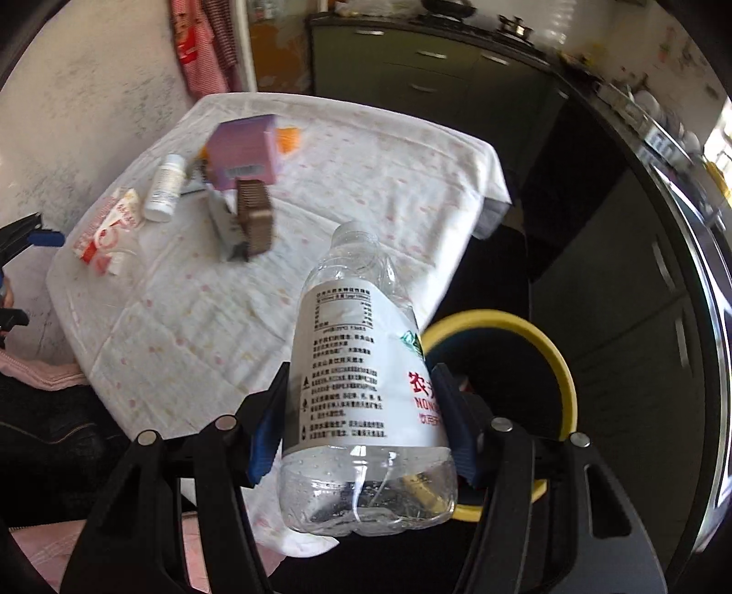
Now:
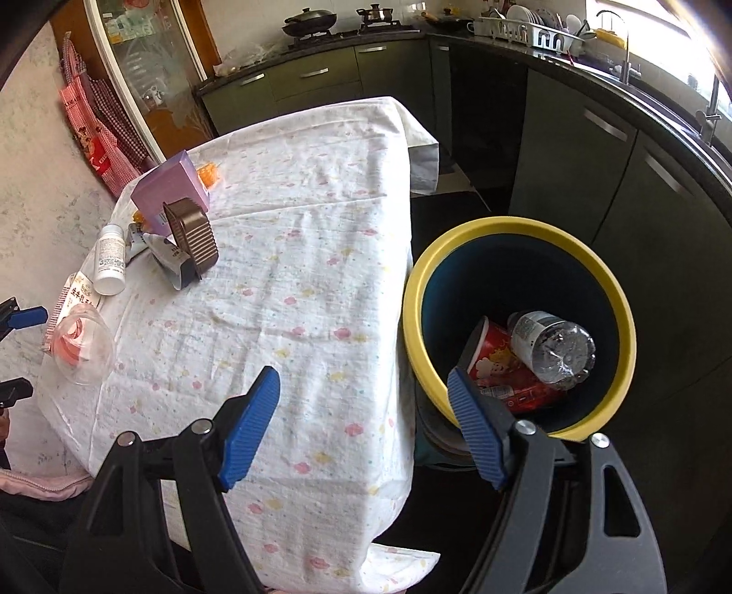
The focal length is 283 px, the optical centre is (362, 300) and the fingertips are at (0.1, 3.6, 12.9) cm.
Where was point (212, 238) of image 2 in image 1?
[272, 234]
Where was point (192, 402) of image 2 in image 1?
[209, 372]
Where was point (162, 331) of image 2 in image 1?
[198, 292]
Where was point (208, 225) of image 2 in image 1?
[271, 222]
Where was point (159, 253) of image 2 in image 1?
[216, 216]
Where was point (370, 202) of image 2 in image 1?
[420, 267]
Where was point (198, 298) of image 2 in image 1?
[240, 279]
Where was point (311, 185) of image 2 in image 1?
[379, 214]
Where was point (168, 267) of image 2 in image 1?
[221, 235]
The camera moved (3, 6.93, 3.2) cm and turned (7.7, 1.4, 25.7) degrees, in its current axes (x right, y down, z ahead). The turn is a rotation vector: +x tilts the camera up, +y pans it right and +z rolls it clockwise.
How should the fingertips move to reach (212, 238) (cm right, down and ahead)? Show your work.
Match in image 1: (272, 234)
Lens distortion: too large to triangulate
Depth by eye: about 21.5 cm
Right of the camera: about -13.0 cm
Down from the camera: about -5.4 cm
From the fingertips = (right, down, depth) - fingertips = (-13.0, -5.4, 21.5) - (0.1, 3.6, 12.9) = (-13.1, -9.0, 8.6) cm
If I closed now, would that point be between the fingertips? no
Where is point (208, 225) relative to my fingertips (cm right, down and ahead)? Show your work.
Match in image 1: (271, 222)
Lens distortion: too large to triangulate
Depth by eye: about 20.6 cm
Right of the camera: about -13.0 cm
Down from the camera: about -6.3 cm
From the fingertips = (right, down, depth) - fingertips = (-13.0, -6.3, 20.6) - (0.1, 3.6, 12.9) = (-13.1, -9.9, 7.7) cm
If I closed now, would that point be between the fingertips? no
